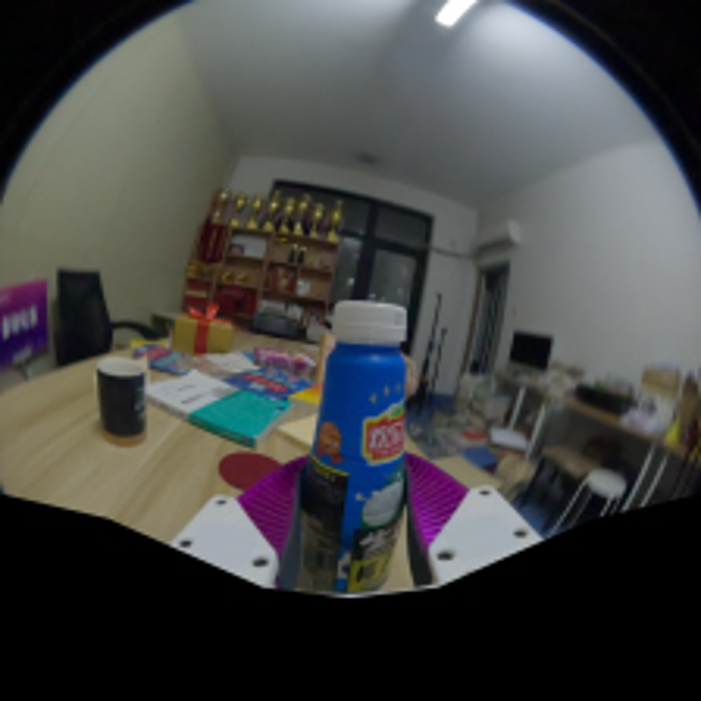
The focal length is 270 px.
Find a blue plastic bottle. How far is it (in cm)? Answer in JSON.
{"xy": [352, 486], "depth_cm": 9.9}
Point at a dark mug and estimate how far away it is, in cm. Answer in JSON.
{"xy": [120, 380], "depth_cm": 23.9}
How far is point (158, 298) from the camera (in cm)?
232.0
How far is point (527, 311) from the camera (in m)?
2.567
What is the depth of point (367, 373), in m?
0.100
